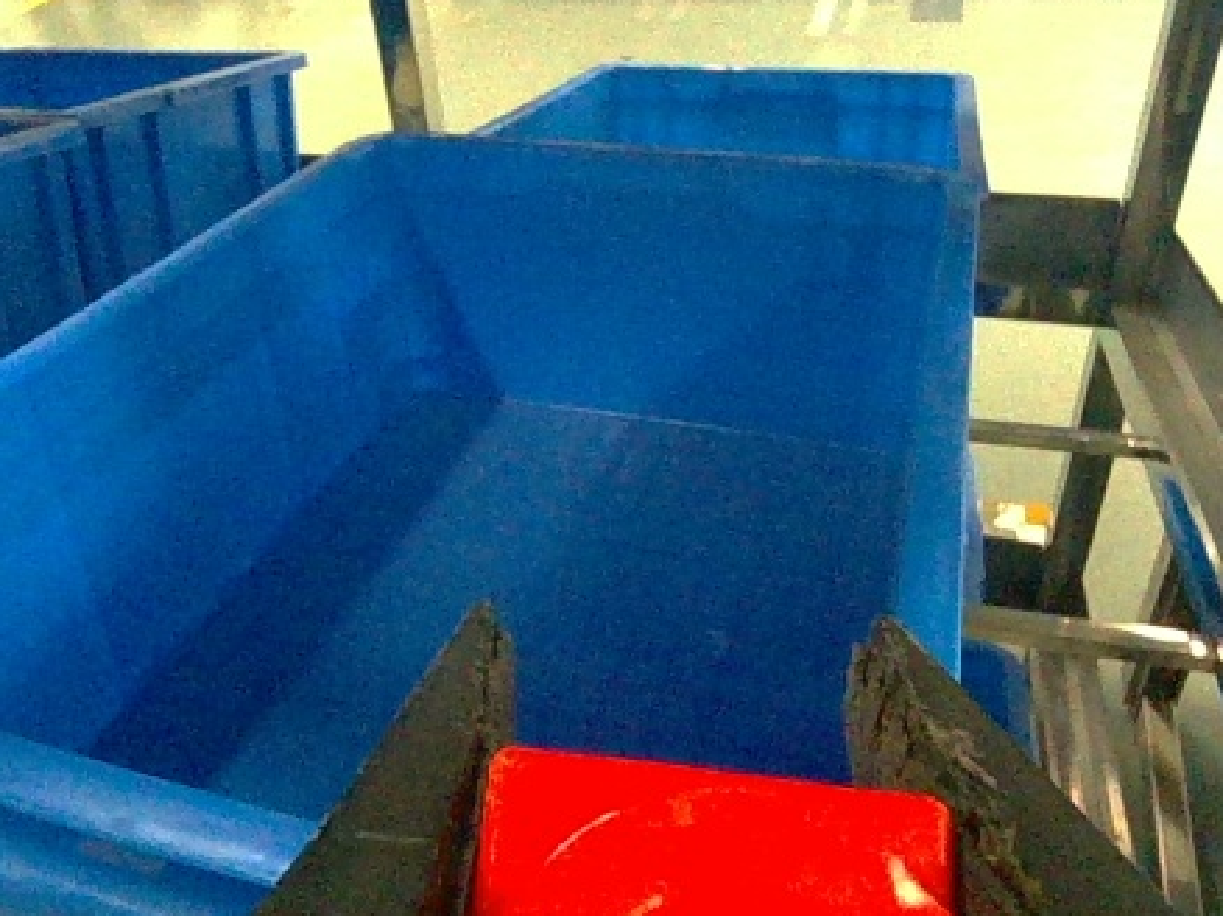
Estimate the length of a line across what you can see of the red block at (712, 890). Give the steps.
Actual size ≈ 2.9 cm
Opposite edges: (473, 890), (956, 890)
Size in the image = 956 − 473 = 483 px
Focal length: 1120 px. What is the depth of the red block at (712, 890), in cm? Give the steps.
Distance = focal length × actual size ÷ size in the image = 1120 × 2.9 ÷ 483 = 6.7 cm
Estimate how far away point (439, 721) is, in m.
0.08
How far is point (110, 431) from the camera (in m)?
0.42
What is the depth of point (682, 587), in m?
0.53
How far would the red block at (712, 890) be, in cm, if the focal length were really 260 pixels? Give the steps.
Distance = focal length × actual size ÷ size in the image = 260 × 2.9 ÷ 483 = 1.6 cm
